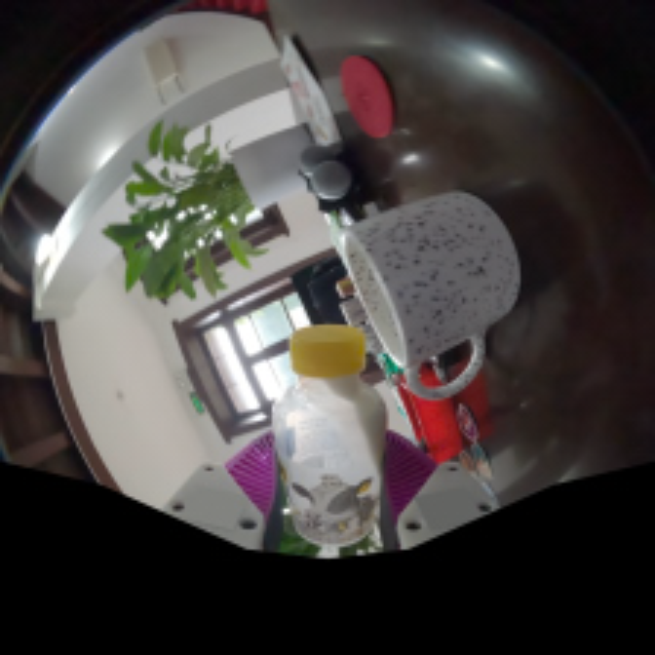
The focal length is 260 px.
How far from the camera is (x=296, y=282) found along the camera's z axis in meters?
1.018

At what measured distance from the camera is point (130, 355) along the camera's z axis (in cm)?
249.0

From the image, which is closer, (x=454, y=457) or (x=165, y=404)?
(x=454, y=457)

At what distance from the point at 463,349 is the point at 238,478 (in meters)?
0.231

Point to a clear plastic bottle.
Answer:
(331, 463)

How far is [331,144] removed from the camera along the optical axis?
30.6 centimetres

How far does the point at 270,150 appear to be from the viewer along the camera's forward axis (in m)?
0.395

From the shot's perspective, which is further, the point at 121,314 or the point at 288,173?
the point at 121,314

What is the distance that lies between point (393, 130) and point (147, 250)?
0.653 m

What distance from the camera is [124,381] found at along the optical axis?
2.230 meters

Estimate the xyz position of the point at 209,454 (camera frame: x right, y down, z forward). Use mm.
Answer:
(-1788, 1920, 3179)

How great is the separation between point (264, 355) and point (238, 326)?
0.576 metres

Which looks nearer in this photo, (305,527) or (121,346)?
(305,527)

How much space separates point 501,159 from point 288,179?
43.8cm

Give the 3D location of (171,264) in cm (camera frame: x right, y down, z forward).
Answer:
(-32.6, -12.8, 44.6)

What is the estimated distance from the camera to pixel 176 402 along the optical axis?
3.057 m

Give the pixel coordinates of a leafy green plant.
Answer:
(182,211)

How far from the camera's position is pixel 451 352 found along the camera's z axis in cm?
25.4

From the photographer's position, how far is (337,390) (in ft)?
0.331

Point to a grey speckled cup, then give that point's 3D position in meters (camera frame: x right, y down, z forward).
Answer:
(437, 267), at (0.050, -0.027, 0.109)
